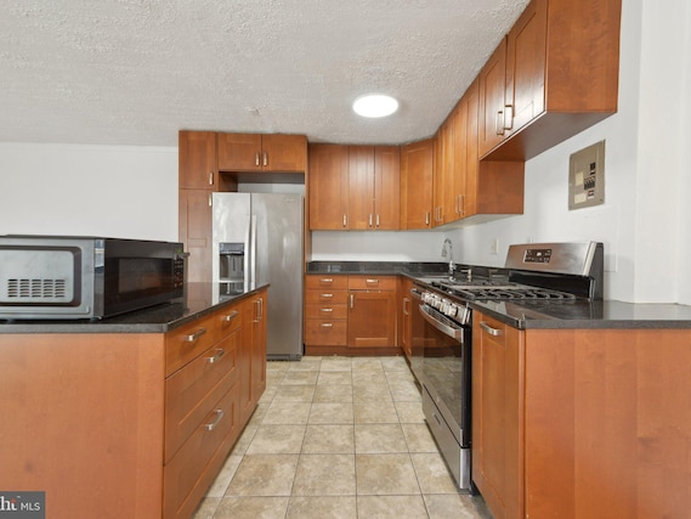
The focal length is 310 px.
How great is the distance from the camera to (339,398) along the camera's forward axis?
2382 mm

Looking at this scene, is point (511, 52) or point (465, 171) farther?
point (465, 171)

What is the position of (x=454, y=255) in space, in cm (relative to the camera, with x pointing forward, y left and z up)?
(358, -128, 4)

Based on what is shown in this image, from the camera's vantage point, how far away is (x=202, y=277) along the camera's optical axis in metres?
3.24

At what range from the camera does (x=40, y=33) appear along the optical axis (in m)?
1.83

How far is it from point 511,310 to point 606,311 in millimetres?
337

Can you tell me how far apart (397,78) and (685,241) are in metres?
1.86

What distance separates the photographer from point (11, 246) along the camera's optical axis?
0.97 meters

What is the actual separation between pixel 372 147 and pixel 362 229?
95 cm

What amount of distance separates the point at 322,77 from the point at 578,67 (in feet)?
5.02

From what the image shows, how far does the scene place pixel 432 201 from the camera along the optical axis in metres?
3.27

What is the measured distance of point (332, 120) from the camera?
2925mm

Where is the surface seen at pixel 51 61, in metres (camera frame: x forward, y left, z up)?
(2.09, 1.96, 1.32)

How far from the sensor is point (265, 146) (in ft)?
10.6

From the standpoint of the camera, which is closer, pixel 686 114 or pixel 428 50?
pixel 686 114

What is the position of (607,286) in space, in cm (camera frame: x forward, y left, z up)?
(144, -124, -13)

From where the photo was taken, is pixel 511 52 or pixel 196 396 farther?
pixel 511 52

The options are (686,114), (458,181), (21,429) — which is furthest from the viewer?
(458,181)

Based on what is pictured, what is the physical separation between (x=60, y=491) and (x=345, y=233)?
324 cm

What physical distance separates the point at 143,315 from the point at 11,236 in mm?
444

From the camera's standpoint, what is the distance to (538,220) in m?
2.03

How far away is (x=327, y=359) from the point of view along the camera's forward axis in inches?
129

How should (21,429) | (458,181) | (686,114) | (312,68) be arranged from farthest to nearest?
1. (458,181)
2. (312,68)
3. (686,114)
4. (21,429)
